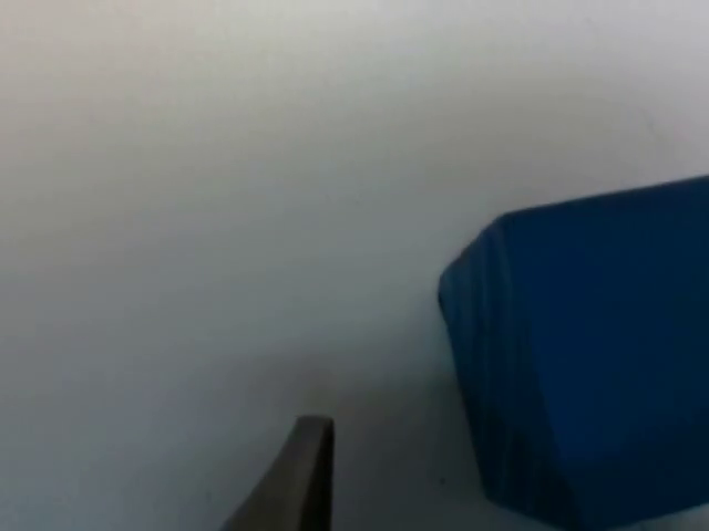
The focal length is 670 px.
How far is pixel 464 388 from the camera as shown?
0.143 meters

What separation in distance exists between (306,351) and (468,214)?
0.050m

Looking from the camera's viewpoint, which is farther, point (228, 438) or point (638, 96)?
point (638, 96)

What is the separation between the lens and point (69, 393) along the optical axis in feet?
0.470

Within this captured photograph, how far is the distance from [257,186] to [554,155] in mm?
72

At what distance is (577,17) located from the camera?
173 mm

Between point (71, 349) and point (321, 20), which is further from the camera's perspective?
point (321, 20)

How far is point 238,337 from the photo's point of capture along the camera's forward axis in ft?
0.487

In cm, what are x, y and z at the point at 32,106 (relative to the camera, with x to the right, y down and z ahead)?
(-7.3, -4.1, 15.6)

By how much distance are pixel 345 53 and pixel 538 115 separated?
5.0cm

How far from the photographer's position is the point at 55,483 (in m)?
0.139

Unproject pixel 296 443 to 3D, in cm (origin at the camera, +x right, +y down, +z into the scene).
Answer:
(-0.9, 2.4, 10.4)

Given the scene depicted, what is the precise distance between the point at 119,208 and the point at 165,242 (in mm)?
13

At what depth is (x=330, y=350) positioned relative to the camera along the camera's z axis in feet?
0.491

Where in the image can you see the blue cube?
(587, 354)

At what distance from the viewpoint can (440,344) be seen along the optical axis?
152mm

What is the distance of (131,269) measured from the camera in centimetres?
15.0
